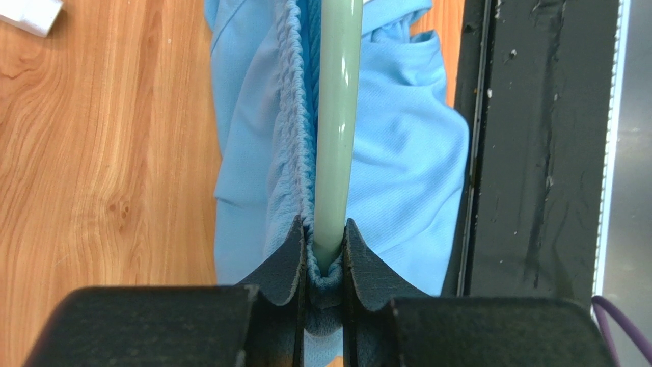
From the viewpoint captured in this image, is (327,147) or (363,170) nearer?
(327,147)

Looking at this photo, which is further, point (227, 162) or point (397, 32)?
point (397, 32)

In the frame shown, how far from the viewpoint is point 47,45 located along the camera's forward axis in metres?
0.265

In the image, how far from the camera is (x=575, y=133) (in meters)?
0.301

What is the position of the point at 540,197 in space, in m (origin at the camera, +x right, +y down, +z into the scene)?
(0.191, 0.010, 0.299)

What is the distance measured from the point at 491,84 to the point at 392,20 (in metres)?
0.111

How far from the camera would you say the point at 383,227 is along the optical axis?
0.854 feet

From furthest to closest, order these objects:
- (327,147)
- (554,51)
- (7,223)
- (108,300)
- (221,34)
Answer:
(554,51)
(7,223)
(221,34)
(327,147)
(108,300)

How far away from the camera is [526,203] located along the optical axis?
0.299 m

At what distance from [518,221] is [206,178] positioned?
0.278 m

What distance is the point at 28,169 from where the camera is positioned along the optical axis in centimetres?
26.4

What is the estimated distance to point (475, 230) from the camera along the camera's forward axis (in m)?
0.298

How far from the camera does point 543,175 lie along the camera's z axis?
0.983ft

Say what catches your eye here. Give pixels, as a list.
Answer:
- hanger bar (337,130)

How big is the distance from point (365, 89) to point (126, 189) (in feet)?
0.699

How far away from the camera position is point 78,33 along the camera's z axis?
0.876ft

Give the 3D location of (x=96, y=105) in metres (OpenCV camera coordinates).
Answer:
(-0.192, -0.066, 0.268)

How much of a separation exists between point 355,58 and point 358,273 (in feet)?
0.206
